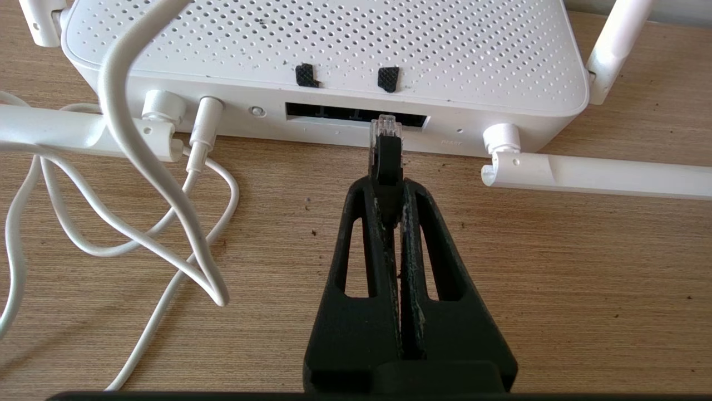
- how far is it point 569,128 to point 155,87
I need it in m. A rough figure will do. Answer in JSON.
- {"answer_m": 0.19}
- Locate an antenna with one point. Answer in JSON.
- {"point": [601, 175]}
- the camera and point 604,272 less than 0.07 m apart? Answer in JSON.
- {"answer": false}
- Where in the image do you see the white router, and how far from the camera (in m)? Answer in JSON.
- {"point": [334, 50], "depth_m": 0.14}
